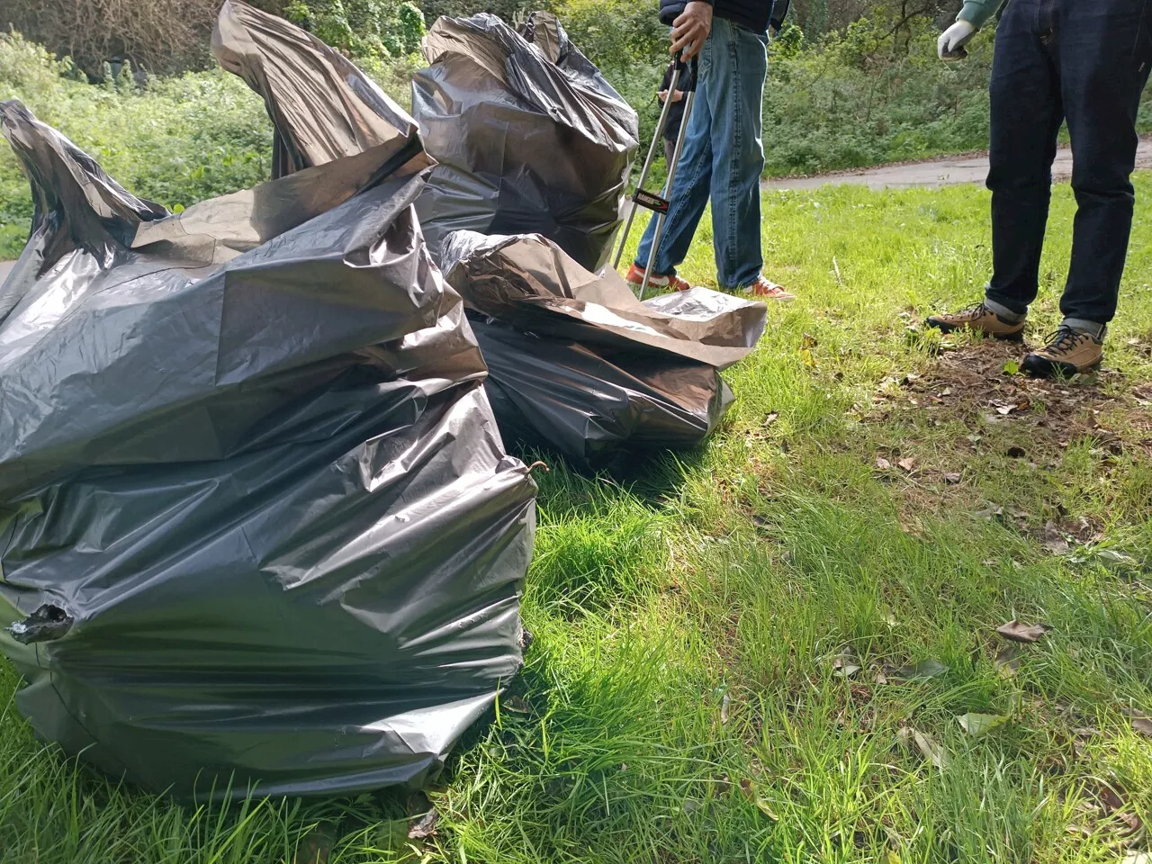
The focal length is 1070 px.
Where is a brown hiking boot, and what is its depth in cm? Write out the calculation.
Location: (978, 323)
Edges: (929, 317), (1023, 328)
Size in pixels = √((1023 − 929)² + (328 − 317)²) = 95 px
Real size ≈ 27.7 cm
Distance = focal length × real size ÷ size in pixels = 1070 × 27.7 ÷ 95 = 312.0 cm
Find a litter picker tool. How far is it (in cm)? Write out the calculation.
Location: (653, 148)
Edges: (642, 297), (692, 58)
Size in pixels = √((692 − 642)² + (297 − 58)²) = 244 px
Real size ≈ 70.5 cm
Distance = focal length × real size ÷ size in pixels = 1070 × 70.5 ÷ 244 = 309.2 cm
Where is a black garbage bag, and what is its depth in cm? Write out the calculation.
Location: (596, 352)
Edges: (448, 280), (729, 404)
Size in pixels = √((729 − 448)² + (404 − 280)²) = 307 px
Real size ≈ 64.9 cm
Distance = focal length × real size ÷ size in pixels = 1070 × 64.9 ÷ 307 = 226.2 cm
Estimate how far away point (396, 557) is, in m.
1.648
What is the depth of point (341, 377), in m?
1.716
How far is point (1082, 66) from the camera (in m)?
2.671
